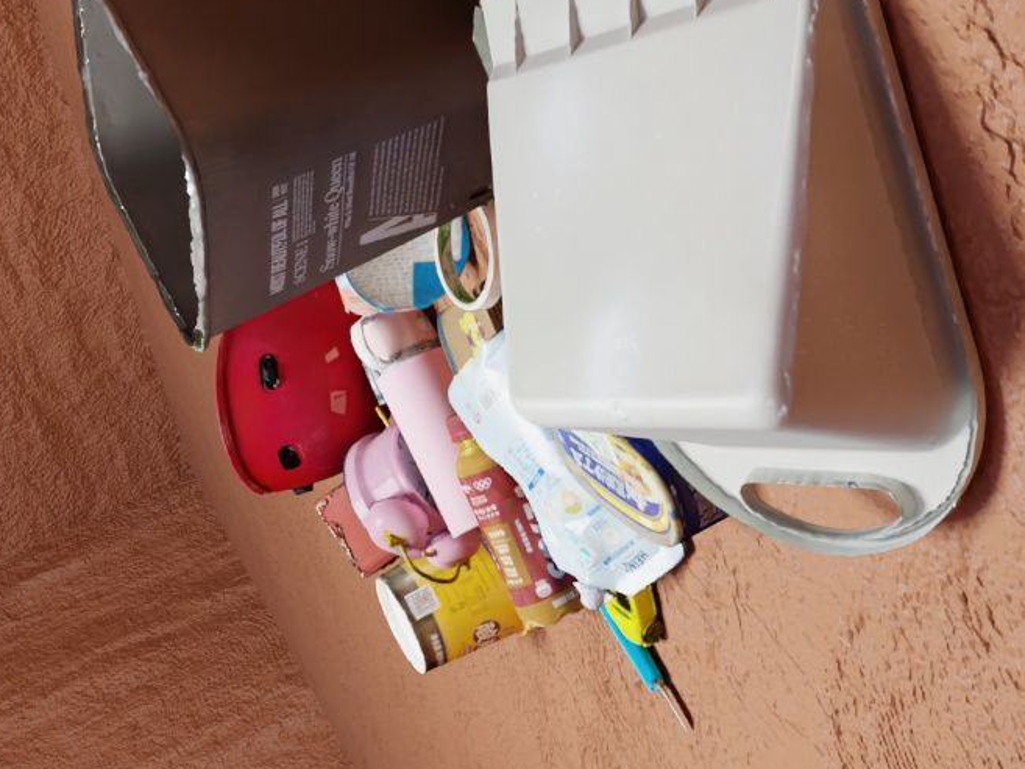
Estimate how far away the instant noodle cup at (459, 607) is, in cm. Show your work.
Edges: (389, 628), (503, 581)
Real size parallel to the image plane ≈ 11.0 cm
Size in pixels = sqrt((503 - 389)^2 + (628 - 581)^2) = 123 px
Focal length ≈ 1430 px
Depth = focal length * real size / size in pixels = 1430 * 11.0 / 123 = 127.9 cm
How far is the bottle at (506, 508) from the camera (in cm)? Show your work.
Edges: (452, 415), (557, 622)
Real size parallel to the image plane ≈ 18.1 cm
Size in pixels = sqrt((557 - 452)^2 + (622 - 415)^2) = 232 px
Depth = focal length * real size / size in pixels = 1430 * 18.1 / 232 = 111.6 cm
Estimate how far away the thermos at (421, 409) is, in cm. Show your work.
Edges: (372, 315), (476, 524)
Real size parallel to the image plane ≈ 19.2 cm
Size in pixels = sqrt((476 - 372)^2 + (524 - 315)^2) = 233 px
Depth = focal length * real size / size in pixels = 1430 * 19.2 / 233 = 117.8 cm
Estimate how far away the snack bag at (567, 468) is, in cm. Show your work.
Edges: (488, 340), (652, 584)
Real size parallel to the image plane ≈ 19.6 cm
Size in pixels = sqrt((652 - 488)^2 + (584 - 340)^2) = 294 px
Depth = focal length * real size / size in pixels = 1430 * 19.6 / 294 = 95.3 cm
